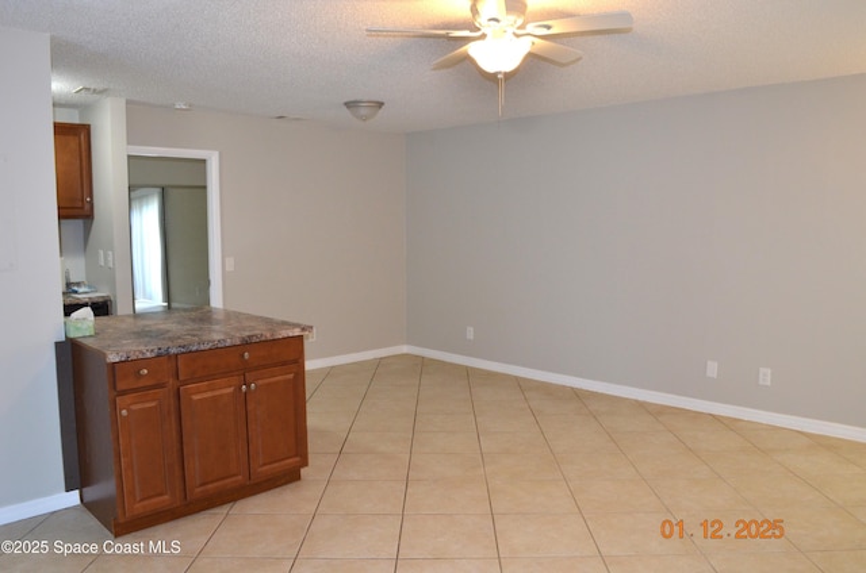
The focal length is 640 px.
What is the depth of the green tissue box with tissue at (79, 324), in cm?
307.2
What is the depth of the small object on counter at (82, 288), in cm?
483.2
